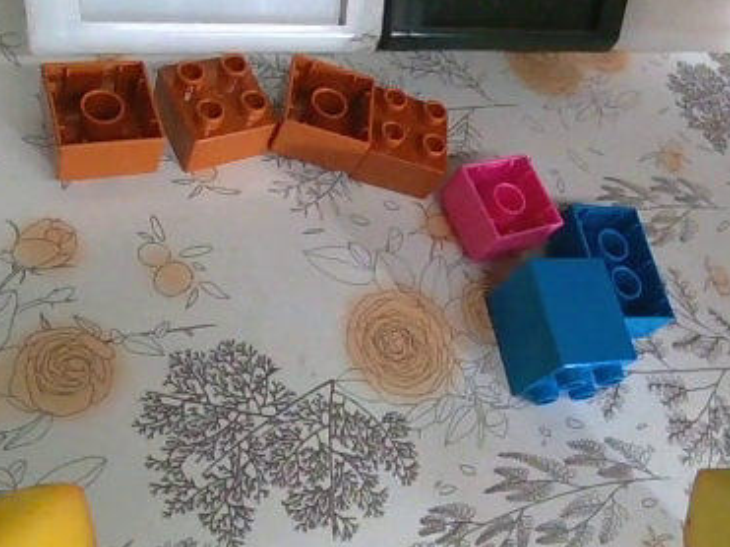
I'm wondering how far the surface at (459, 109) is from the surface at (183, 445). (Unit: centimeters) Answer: About 18.1 centimeters
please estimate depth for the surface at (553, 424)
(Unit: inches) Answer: About 10.6 inches
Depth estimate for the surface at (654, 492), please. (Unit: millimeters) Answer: About 271 millimeters
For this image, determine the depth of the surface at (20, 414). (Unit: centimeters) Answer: About 20.9 centimeters
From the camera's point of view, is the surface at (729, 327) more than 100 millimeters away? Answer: Yep
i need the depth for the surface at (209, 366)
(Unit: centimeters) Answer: About 23.4 centimeters
